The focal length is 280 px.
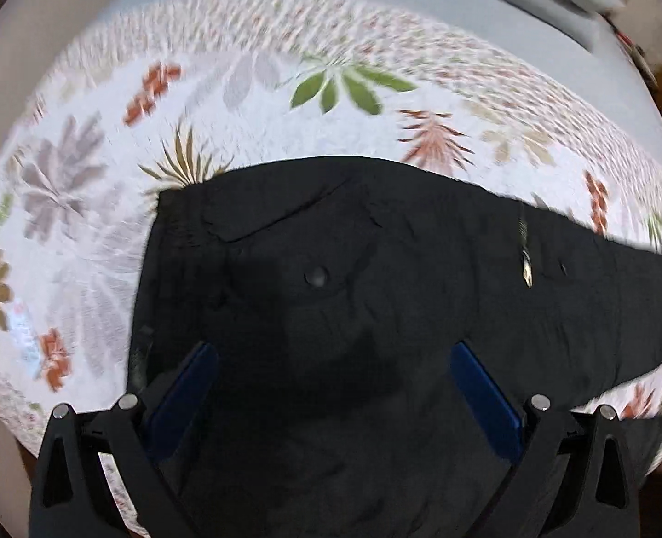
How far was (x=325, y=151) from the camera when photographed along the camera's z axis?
0.729 ft

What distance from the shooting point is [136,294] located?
180mm

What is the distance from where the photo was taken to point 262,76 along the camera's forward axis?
9.05 inches

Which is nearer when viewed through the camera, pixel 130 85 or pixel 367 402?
pixel 367 402

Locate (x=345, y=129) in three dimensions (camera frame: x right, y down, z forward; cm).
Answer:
(1.2, -12.3, 22.7)

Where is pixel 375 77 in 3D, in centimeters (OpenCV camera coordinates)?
(4.5, -19.7, 24.0)

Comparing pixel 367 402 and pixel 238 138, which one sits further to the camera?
pixel 238 138

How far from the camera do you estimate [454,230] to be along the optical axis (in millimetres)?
206

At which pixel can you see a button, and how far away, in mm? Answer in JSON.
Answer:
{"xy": [317, 277], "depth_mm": 187}

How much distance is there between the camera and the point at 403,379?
0.175m

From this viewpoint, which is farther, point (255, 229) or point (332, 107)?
point (332, 107)

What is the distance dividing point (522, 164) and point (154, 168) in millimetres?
372

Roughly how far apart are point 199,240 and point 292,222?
6.8 centimetres

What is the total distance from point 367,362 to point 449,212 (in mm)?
131

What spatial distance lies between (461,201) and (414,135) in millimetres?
76

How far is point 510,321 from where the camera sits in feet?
0.630

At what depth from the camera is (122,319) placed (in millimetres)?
183

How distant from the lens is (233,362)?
17.3 cm

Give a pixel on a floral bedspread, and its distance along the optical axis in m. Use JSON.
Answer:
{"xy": [103, 183], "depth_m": 0.198}
